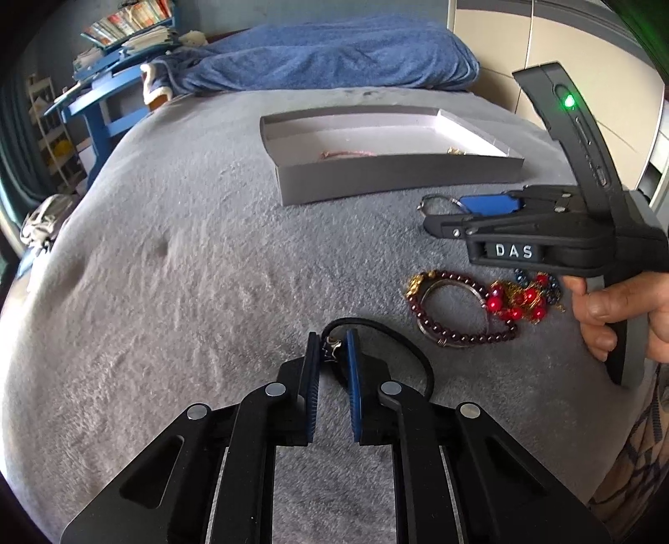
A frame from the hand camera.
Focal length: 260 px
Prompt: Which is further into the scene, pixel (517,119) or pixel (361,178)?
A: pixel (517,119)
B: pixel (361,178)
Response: A

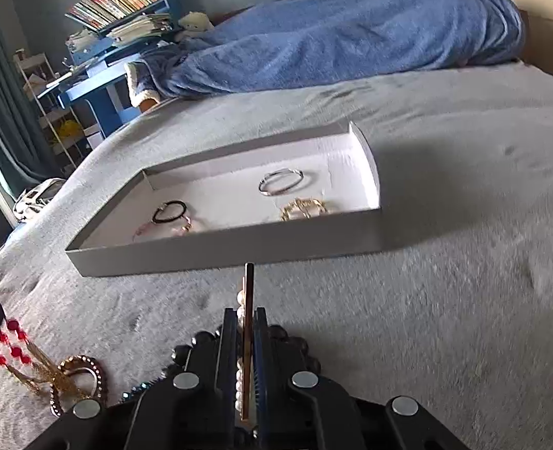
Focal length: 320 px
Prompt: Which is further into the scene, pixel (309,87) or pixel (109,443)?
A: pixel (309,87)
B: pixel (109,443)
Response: A

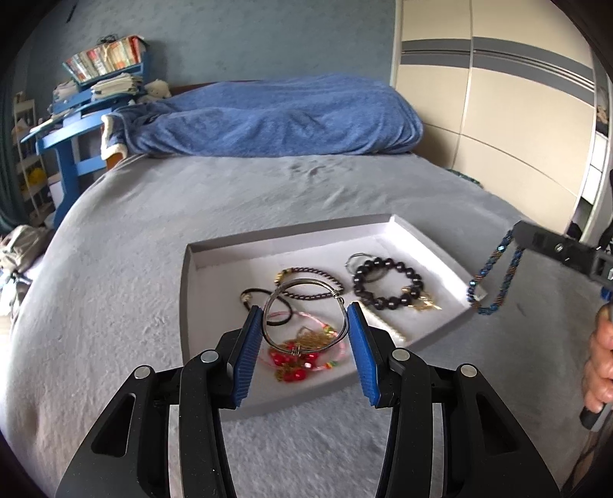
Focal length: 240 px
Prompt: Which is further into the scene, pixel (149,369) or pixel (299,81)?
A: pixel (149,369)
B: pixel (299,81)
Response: B

